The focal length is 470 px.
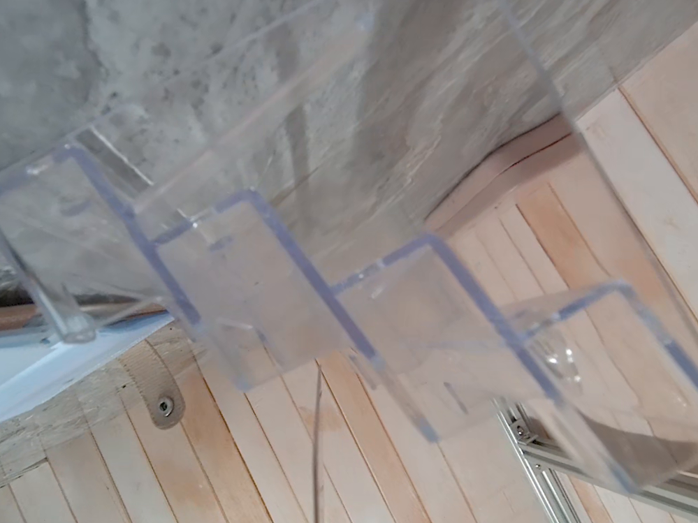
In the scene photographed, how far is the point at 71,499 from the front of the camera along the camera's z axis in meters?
0.720

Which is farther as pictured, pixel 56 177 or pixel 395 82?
pixel 395 82

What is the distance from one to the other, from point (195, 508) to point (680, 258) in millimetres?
736

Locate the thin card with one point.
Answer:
(316, 444)

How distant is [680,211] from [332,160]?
1.175 ft

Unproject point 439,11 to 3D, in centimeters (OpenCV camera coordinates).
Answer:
(2.1, -5.5, 11.6)

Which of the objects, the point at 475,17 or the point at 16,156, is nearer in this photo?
the point at 16,156

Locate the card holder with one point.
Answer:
(254, 276)

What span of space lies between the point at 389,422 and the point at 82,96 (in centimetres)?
79.8

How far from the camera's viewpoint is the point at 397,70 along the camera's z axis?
13.1 centimetres

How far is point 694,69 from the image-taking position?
0.334 metres

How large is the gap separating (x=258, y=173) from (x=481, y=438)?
799 mm

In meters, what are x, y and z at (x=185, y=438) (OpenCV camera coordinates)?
(-0.277, 0.279, 0.759)

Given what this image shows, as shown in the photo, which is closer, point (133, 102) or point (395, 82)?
point (133, 102)

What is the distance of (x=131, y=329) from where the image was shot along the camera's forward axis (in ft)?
0.662

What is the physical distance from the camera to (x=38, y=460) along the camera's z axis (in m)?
0.643

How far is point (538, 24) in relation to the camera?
0.159 meters

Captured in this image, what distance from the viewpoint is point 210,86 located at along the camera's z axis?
0.092 meters

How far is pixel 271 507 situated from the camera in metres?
0.761
